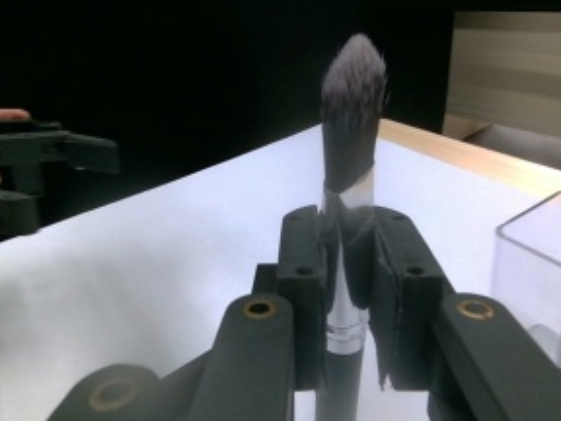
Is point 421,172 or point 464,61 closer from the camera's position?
point 421,172

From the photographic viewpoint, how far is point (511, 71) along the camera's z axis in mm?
1415

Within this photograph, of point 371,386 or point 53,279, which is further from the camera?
point 53,279

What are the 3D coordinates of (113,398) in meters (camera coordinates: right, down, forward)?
(-0.021, 0.024, 0.054)

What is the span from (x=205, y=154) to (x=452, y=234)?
2.228 ft

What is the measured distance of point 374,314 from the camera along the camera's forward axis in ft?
0.283

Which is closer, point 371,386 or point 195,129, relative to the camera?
point 371,386

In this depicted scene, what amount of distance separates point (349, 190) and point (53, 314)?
358 mm

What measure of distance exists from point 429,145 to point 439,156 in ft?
0.131

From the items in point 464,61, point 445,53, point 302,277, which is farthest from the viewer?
point 464,61

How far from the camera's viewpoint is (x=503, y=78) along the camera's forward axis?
144.8cm

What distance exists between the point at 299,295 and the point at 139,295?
32.1 cm

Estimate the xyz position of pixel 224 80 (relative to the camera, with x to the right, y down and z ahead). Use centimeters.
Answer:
(-11.7, -27.6, 91.4)

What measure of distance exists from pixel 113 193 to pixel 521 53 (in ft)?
4.366

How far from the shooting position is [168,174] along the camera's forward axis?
91.8 cm

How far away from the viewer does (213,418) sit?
4.6 cm

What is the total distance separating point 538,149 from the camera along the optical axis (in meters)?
1.630

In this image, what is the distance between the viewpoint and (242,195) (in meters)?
0.486

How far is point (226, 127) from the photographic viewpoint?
0.947 m

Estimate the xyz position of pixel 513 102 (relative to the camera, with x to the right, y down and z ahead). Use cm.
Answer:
(83.0, -38.6, 145.7)

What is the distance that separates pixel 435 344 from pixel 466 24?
1.687 m

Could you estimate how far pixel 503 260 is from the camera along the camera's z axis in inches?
7.82

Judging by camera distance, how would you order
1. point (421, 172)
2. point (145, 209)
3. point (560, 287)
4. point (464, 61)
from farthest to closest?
1. point (464, 61)
2. point (145, 209)
3. point (421, 172)
4. point (560, 287)
